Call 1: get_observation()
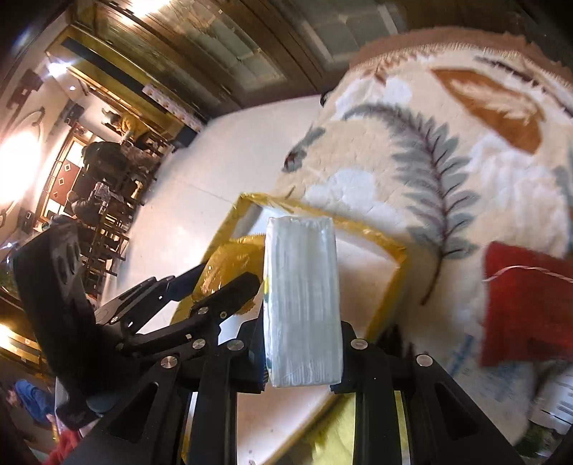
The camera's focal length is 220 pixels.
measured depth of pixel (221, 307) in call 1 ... 12.6 centimeters
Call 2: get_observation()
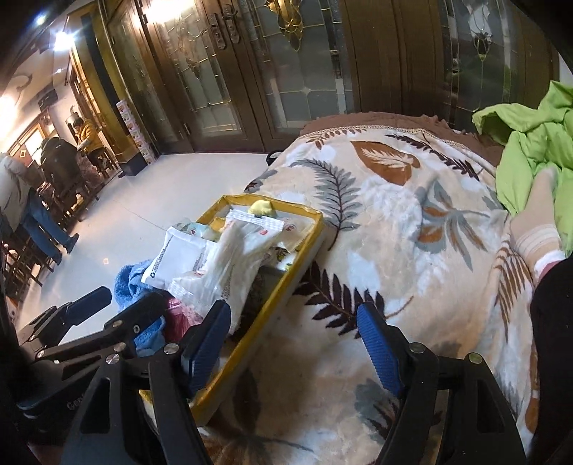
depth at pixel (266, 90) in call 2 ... 102.1 centimeters
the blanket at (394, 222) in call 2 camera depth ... 27.5 centimeters
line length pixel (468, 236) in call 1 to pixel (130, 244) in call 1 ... 294.5 centimeters
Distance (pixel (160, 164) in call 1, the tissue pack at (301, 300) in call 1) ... 355.2 centimeters
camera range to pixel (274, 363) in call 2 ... 20.4 centimeters
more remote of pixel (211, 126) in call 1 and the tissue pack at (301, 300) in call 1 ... pixel (211, 126) in call 1
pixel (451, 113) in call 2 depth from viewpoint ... 63.1 centimeters
